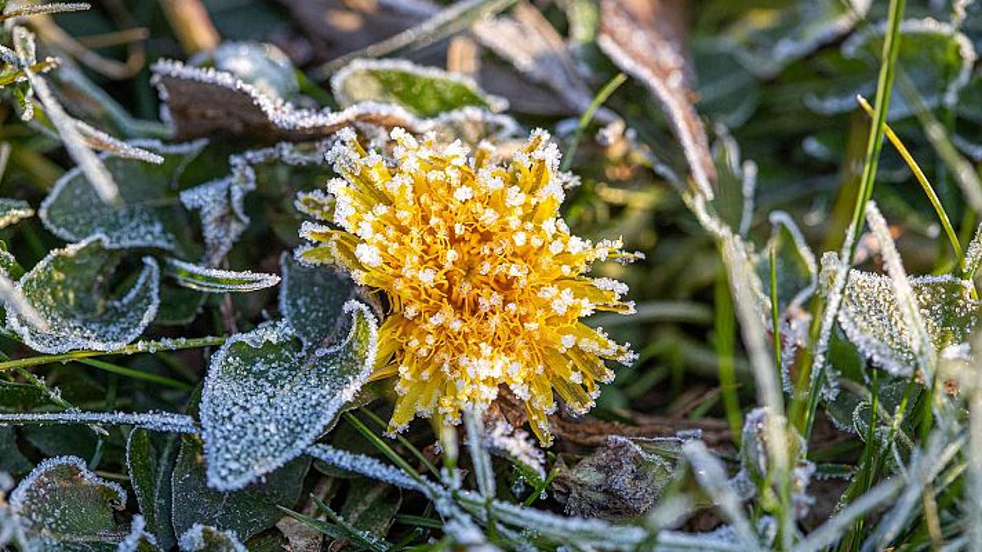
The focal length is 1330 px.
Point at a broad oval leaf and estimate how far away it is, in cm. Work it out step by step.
Location: (277, 395)
Edge pixels: (207, 456), (374, 316)
Size in the image = √((374 - 207)² + (456 - 316)²) = 218 px
Actual size ≈ 2.2 cm
Distance from the camera = focal length × actual size / size in the image = 1330 × 2.2 / 218 = 13.4 cm
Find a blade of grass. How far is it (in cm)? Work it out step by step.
Location: (920, 181)
Edge pixels: (861, 95), (964, 258)
Size in the image = √((964 - 861)² + (258 - 95)²) = 193 px
Actual size ≈ 2.0 cm
Distance from the camera = focal length × actual size / size in the image = 1330 × 2.0 / 193 = 13.8 cm
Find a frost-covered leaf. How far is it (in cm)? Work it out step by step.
Location: (253, 108)
Edge pixels: (159, 91), (418, 127)
Size in the image = √((418 - 159)² + (127 - 91)²) = 261 px
Actual size ≈ 3.0 cm
Distance from the camera = focal length × actual size / size in the image = 1330 × 3.0 / 261 = 15.3 cm
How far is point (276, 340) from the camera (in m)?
0.139
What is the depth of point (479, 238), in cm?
13.3
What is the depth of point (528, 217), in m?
0.135
